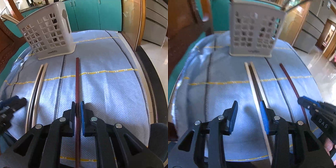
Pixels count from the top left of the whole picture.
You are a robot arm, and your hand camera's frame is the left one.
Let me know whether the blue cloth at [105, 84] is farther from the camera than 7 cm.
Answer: yes
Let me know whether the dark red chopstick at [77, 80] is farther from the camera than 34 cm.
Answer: no
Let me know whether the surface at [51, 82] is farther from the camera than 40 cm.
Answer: no
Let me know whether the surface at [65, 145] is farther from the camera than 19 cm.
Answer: no
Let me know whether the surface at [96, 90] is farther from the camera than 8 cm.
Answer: yes
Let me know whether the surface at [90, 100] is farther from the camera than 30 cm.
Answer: no
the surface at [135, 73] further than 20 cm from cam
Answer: no
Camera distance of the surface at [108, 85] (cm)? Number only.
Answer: 13.9
